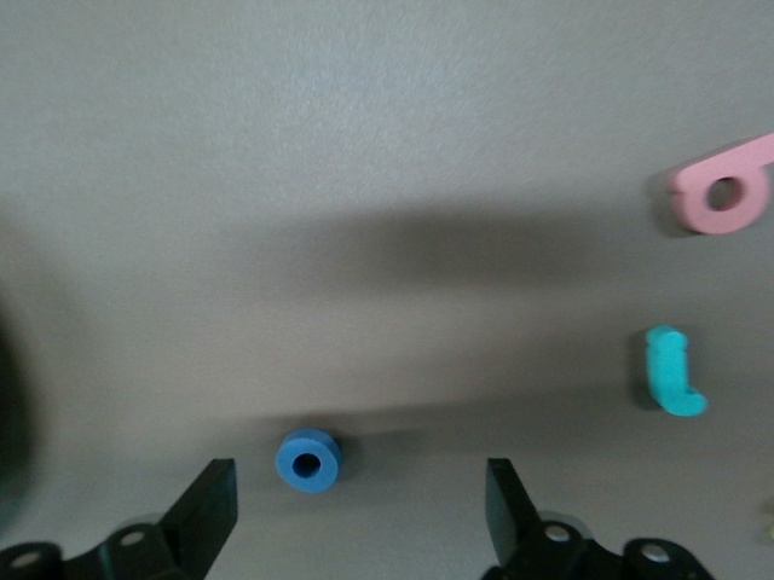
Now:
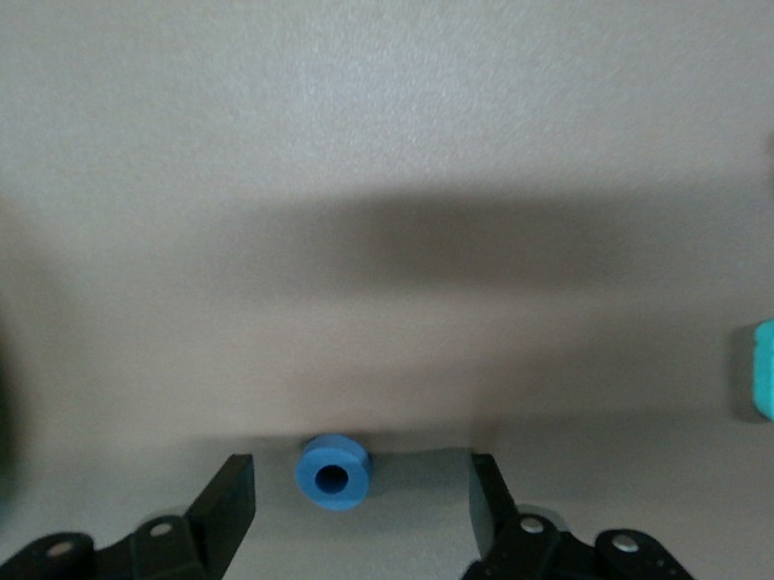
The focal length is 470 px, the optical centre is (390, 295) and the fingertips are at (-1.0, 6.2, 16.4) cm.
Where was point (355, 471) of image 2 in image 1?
[326, 458]
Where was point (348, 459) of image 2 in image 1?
[320, 448]
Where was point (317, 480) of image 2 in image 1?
[294, 467]
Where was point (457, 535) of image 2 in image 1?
[417, 512]
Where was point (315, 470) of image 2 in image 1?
[292, 459]
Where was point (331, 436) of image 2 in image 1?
[306, 429]
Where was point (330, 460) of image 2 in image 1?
[305, 450]
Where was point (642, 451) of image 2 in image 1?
[563, 434]
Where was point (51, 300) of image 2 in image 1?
[64, 311]
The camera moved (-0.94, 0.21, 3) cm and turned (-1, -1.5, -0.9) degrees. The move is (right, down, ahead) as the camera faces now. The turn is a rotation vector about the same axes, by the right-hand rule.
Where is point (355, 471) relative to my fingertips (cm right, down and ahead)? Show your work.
Same point in image 1: (326, 458)
Lens distortion: small
With the camera's turn undone = (326, 458) rotated by (1, 1.5, 0.9) degrees = (336, 447)
Shift in y = 447 - 471 = -24 px
Pixels from centre = 447 - 295 = 152 px
Depth = (focal length * move down - pixels from centre * move ahead) / shift = (470 * 0.21 - 152 * 3) / (-24) = (98.7 - 456) / (-24) = -357.3 / (-24) = 14.9 cm
Right of the camera = (x - centre x) * depth / focal length = (355 - 390) * 14.9 / 470 = -1.1 cm
Down from the camera = (y - centre y) * depth / focal length = (471 - 295) * 14.9 / 470 = 5.6 cm
From the fingertips = (right, down, depth) - fingertips = (-1.1, 5.6, 14.9) - (-1.0, 6.2, 16.4) = (-0.1, -0.6, -1.5) cm
If I closed now, would that point be between the fingertips? yes
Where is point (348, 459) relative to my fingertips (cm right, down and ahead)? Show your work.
Same point in image 1: (320, 448)
Lens distortion: small
With the camera's turn undone = (320, 448) rotated by (1, 1.5, 0.9) degrees = (331, 437)
Shift in y = 437 - 459 = -22 px
Pixels from centre = 437 - 295 = 142 px
Depth = (focal length * move down - pixels from centre * move ahead) / shift = (470 * 0.21 - 142 * 3) / (-22) = (98.7 - 426) / (-22) = -327.3 / (-22) = 14.9 cm
Right of the camera = (x - centre x) * depth / focal length = (348 - 390) * 14.9 / 470 = -1.3 cm
Down from the camera = (y - centre y) * depth / focal length = (459 - 295) * 14.9 / 470 = 5.2 cm
From the fingertips = (right, down, depth) - fingertips = (-1.3, 5.2, 14.9) - (-1.0, 6.2, 16.4) = (-0.3, -1.0, -1.5) cm
If I closed now, would that point be between the fingertips? maybe
